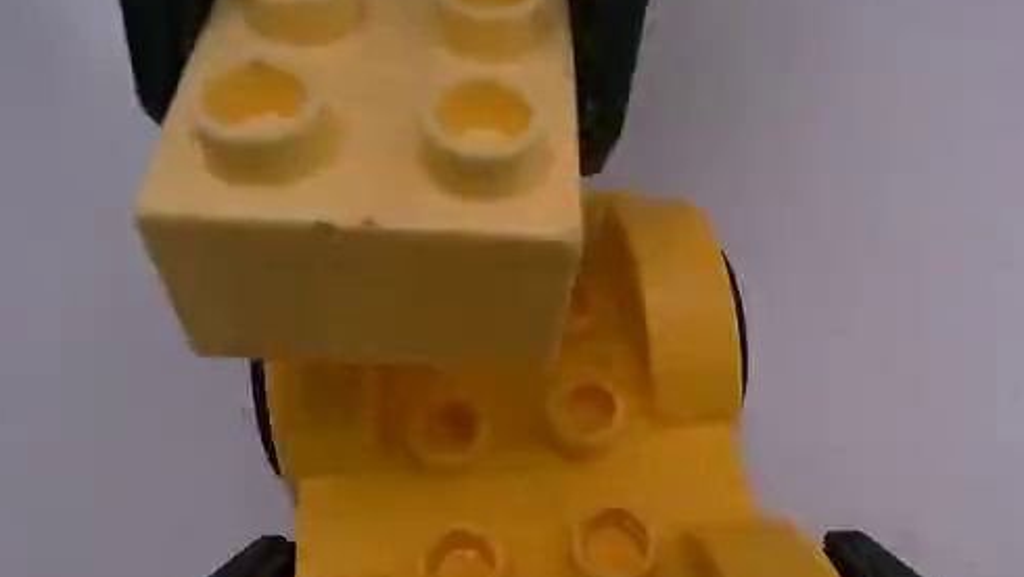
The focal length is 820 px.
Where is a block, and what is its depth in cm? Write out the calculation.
Location: (360, 195)
Opposite edges: (160, 143), (578, 162)
Span in pixels = sqrt((578 - 160)^2 + (162 - 143)^2) = 418 px
Physical span: about 3.1 cm
Distance = focal length * physical span / span in pixels = 820 * 3.1 / 418 = 6.1 cm
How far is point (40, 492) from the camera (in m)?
0.113
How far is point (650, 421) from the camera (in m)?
0.093
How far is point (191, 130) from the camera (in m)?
0.061
